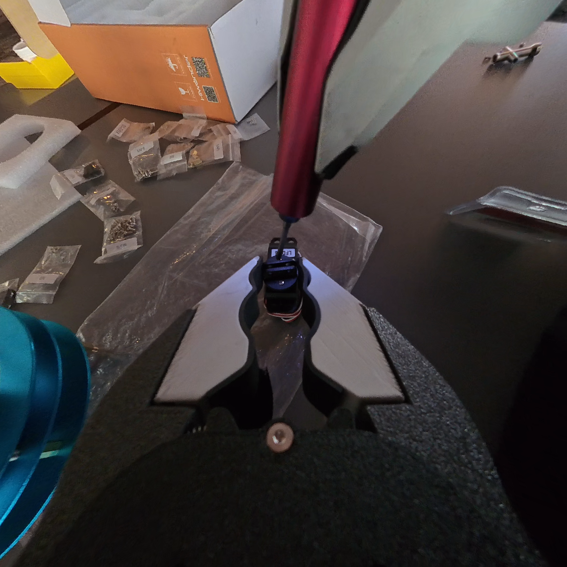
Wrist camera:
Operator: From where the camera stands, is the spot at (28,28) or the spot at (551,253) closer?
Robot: the spot at (551,253)
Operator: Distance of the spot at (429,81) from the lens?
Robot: about 27.7 centimeters
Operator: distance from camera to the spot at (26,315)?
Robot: about 12.8 centimeters
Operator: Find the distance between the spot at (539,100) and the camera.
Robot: about 23.8 centimeters
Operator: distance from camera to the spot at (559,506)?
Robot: about 11.4 centimeters
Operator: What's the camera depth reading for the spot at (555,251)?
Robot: about 17.0 centimeters
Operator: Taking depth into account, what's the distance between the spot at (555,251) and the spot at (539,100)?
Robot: about 18.5 centimeters
